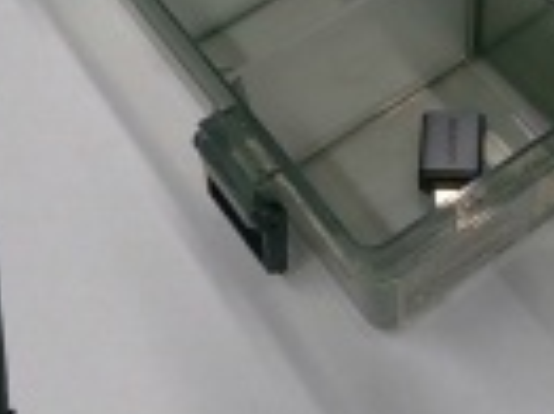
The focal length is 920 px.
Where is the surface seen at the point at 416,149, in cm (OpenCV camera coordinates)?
(3.3, -1.4, 21.5)

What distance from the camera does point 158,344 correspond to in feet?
0.664

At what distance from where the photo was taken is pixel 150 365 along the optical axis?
0.200 metres

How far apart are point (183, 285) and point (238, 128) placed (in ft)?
0.141

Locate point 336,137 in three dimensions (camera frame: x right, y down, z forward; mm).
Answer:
(14, -17, 218)

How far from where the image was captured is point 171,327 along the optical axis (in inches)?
8.04

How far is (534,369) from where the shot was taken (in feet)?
0.611

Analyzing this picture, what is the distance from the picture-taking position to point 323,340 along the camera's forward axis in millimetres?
197

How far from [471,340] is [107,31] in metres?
0.128

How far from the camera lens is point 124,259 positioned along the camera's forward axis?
21.4 cm

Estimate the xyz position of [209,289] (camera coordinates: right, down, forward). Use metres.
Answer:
(-0.014, 0.018, 0.207)

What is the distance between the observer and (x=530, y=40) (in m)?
0.196

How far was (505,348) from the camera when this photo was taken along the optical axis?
19.0 centimetres

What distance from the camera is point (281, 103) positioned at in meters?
0.196
